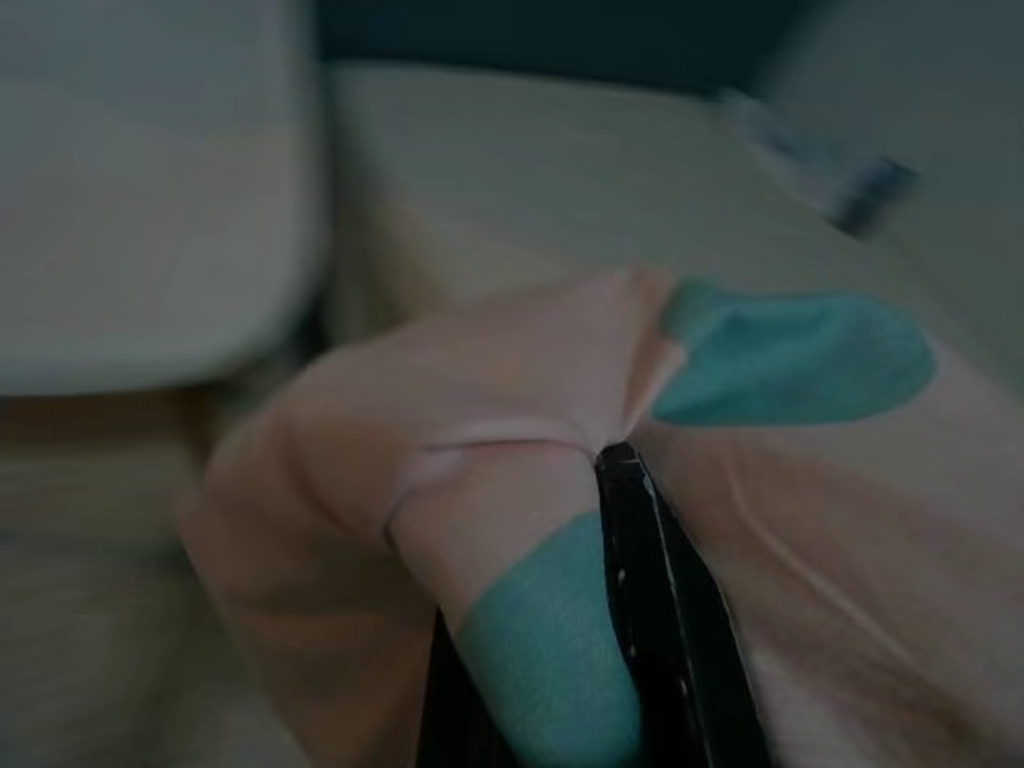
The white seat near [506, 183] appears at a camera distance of 78.8 centimeters.
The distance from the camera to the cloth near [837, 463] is 9.3 centimeters.
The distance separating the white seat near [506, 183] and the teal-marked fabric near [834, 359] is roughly 73.4 centimeters.
